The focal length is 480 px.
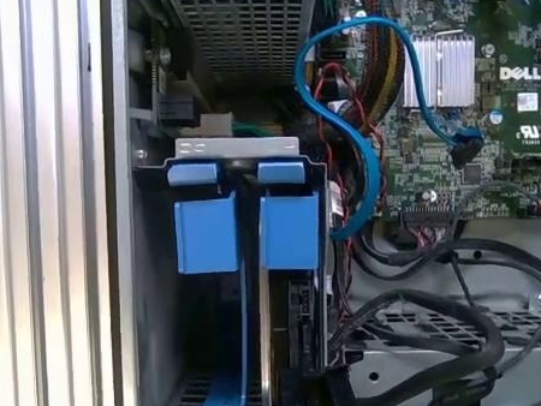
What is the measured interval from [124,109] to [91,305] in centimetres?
20.7

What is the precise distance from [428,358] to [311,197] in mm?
113

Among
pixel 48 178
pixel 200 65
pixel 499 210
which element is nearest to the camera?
pixel 200 65

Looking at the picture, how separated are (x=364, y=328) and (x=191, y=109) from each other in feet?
0.490

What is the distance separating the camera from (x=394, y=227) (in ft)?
1.014

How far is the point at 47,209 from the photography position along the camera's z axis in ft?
1.072

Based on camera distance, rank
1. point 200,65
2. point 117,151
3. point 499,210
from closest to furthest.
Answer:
1. point 117,151
2. point 200,65
3. point 499,210

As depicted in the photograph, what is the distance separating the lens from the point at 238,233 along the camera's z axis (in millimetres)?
177

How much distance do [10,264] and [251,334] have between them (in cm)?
21.5

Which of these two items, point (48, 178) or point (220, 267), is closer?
point (220, 267)

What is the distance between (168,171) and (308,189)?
0.164ft

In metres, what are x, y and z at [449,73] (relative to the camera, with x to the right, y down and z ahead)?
(0.112, -0.080, 0.303)

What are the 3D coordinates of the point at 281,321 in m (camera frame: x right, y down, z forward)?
(0.004, 0.044, 0.175)

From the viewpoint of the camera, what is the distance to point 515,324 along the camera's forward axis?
0.890 ft

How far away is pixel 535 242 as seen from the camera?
319mm

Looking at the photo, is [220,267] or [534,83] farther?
[534,83]

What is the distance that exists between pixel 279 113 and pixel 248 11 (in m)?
0.122

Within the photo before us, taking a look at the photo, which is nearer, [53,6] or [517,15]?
[517,15]

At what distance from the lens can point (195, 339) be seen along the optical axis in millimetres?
267

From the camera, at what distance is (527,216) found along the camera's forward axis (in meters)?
0.304

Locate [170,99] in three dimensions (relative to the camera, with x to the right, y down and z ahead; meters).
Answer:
(-0.039, -0.040, 0.189)

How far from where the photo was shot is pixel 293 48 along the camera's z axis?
0.743 feet

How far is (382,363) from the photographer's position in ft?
0.743
